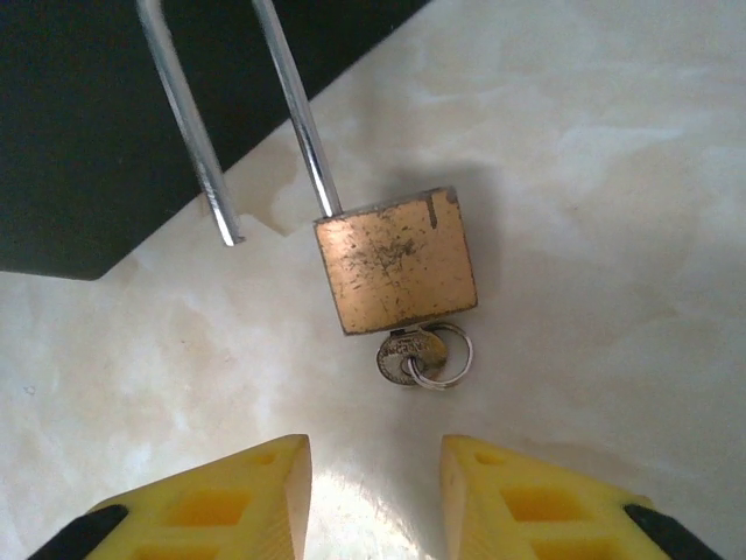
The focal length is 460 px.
The distance from the fingertips to the padlock @ 396,263 is 4.0cm.
